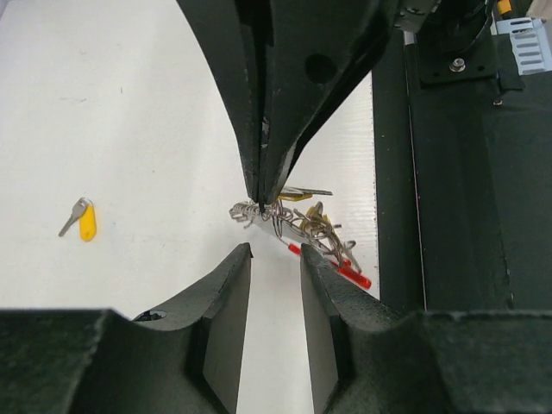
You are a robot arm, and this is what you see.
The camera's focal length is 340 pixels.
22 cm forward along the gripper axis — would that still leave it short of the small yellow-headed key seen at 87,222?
No
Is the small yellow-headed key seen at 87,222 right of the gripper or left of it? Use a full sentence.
Relative to my fingers, the small yellow-headed key seen at 87,222 is on my left.
